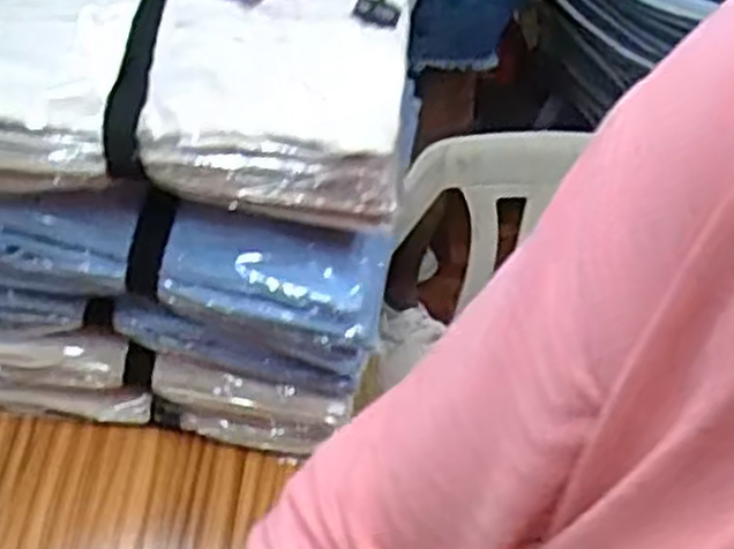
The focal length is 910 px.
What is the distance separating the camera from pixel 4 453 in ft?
1.807

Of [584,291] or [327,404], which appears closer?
[584,291]

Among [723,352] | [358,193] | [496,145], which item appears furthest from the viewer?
[496,145]

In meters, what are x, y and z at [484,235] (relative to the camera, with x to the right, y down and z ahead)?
(0.128, -0.042, 1.064)

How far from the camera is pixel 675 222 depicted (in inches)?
8.91

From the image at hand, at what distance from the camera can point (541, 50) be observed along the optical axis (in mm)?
1902

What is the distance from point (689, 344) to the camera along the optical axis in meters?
0.223

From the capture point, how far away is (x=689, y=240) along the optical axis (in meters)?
0.223

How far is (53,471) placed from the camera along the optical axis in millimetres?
554

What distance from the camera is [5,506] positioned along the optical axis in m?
0.531

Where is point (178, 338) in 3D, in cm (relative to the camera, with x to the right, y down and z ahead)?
(-11.3, 3.8, 53.0)

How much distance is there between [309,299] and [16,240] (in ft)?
0.539

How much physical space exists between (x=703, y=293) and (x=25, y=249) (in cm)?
37.1

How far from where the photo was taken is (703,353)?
219 millimetres

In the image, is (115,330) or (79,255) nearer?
(79,255)

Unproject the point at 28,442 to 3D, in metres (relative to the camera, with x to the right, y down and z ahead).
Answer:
(-0.219, 0.109, 0.560)

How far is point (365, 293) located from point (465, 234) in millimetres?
589

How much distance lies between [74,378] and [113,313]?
0.202 ft

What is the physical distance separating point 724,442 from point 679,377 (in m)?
0.019

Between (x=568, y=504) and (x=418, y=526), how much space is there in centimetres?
5.4

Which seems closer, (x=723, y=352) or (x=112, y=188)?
(x=723, y=352)

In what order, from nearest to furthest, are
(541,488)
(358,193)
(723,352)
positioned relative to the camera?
(723,352)
(541,488)
(358,193)

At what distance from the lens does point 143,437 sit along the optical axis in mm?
579
